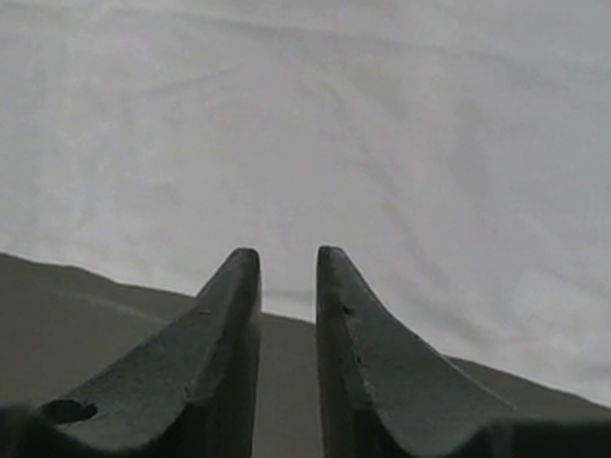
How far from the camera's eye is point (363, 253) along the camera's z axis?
0.924ft

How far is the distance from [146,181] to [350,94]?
90 mm

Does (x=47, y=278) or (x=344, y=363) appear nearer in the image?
(x=344, y=363)

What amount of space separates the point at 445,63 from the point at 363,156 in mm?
44

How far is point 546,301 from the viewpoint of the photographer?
266mm

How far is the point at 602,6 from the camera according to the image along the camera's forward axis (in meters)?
0.241

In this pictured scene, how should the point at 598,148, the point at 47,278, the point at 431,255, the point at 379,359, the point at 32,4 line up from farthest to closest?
the point at 47,278, the point at 32,4, the point at 431,255, the point at 598,148, the point at 379,359

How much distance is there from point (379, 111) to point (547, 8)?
0.066m

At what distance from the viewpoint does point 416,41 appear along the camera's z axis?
260 millimetres

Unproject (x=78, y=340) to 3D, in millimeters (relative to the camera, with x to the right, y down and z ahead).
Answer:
(-96, 47, 327)

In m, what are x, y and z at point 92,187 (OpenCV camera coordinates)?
(-0.086, -0.017, 0.308)

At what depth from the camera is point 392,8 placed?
0.852ft

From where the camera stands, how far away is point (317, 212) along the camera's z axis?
283 millimetres

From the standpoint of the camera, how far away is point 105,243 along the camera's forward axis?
1.023 ft

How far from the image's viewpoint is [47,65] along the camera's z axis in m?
0.302

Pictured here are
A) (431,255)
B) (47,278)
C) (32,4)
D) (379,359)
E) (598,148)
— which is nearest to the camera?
(379,359)

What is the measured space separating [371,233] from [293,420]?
0.271 feet

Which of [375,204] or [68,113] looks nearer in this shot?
[375,204]

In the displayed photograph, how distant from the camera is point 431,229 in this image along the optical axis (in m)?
0.273

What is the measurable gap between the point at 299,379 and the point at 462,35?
0.143m

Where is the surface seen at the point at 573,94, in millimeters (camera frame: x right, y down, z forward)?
(89, -45, 249)

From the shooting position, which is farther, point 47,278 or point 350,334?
point 47,278
